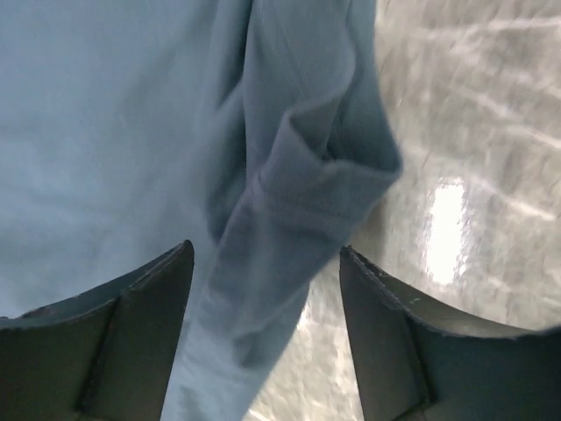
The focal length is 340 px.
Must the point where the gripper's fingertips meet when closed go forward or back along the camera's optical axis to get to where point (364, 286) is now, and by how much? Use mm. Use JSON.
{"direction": "back", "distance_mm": 44}

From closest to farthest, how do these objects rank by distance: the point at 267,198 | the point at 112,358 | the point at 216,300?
the point at 112,358, the point at 267,198, the point at 216,300

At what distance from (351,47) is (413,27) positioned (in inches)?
1.07

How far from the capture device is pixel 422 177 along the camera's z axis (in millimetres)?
157

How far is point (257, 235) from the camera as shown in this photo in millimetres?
156

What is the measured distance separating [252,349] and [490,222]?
0.128 m

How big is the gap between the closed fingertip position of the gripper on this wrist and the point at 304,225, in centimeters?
2.1

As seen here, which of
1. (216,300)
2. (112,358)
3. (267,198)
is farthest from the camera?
(216,300)

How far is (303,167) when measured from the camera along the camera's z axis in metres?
0.140

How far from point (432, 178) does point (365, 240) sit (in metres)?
0.042

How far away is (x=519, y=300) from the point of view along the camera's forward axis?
6.23 inches

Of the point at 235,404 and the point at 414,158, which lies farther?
the point at 235,404

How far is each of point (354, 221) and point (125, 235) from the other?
0.133m

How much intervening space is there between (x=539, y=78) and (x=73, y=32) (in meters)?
0.227

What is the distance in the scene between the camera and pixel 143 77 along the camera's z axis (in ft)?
0.586

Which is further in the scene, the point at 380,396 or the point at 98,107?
the point at 98,107

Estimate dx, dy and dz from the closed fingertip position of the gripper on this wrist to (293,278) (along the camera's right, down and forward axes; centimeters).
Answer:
(1.2, 1.3, 1.1)

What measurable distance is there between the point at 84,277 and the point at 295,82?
17.5 centimetres

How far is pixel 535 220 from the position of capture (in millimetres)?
150

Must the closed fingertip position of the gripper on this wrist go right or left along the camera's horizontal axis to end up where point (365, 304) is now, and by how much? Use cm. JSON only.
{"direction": "right", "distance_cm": 3.2}

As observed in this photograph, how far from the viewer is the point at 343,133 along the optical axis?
16.0 cm

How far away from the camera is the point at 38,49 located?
7.48 inches

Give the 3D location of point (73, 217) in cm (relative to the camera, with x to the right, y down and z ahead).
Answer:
(-12.5, 0.3, 20.7)

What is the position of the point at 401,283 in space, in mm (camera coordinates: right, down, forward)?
(36, 21, 101)

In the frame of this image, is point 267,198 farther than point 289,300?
No

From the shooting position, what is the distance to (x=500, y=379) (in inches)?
1.81

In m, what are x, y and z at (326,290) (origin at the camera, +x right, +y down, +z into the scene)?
(0.025, 0.041, 0.179)
